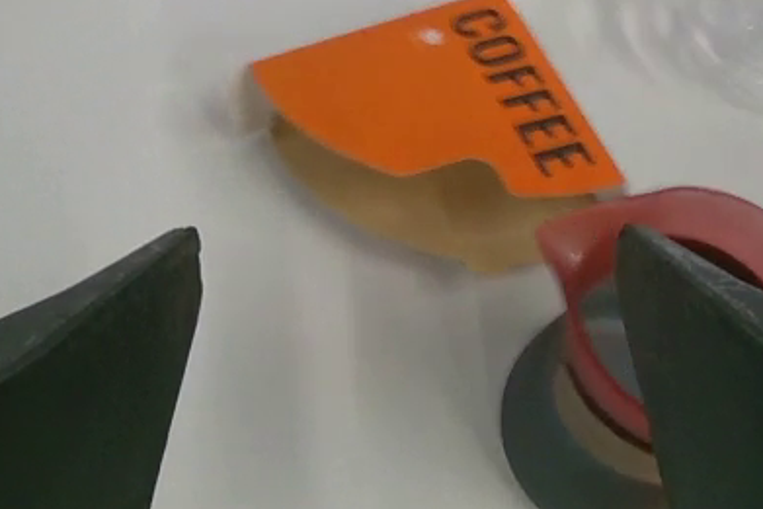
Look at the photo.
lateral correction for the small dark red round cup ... right: 0.096m
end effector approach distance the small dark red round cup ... 0.041m
